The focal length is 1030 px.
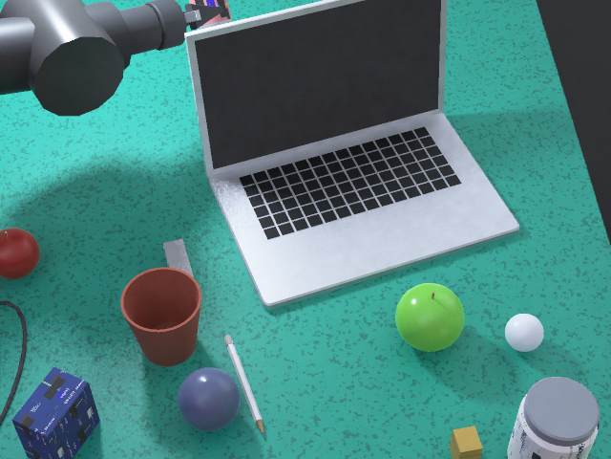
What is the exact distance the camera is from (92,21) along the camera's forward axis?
1162 mm

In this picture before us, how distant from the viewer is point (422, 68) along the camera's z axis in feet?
4.422

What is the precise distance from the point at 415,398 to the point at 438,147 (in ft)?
1.244

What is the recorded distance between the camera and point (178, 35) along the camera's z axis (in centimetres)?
124.4

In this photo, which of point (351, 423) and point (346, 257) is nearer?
point (351, 423)

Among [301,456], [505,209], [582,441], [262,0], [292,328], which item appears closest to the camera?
[582,441]

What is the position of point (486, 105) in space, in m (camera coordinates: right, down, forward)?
(0.251, -0.172, 1.433)

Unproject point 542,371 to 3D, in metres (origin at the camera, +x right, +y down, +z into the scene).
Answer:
(0.264, 0.158, 1.149)

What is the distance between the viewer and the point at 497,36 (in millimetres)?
1531

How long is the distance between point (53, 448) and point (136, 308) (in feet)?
0.604

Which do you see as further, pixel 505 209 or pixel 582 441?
pixel 505 209

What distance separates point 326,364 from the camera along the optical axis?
1.156m

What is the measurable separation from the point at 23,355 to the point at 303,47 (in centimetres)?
49.2

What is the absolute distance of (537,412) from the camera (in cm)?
99.5

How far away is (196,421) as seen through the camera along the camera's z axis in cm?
106.3

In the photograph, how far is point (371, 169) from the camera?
133.5 centimetres

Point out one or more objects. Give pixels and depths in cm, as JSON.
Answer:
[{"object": "jar", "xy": [555, 422], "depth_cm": 98.8}, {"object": "block", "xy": [465, 444], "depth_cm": 104.9}]

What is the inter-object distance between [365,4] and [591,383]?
0.520 m
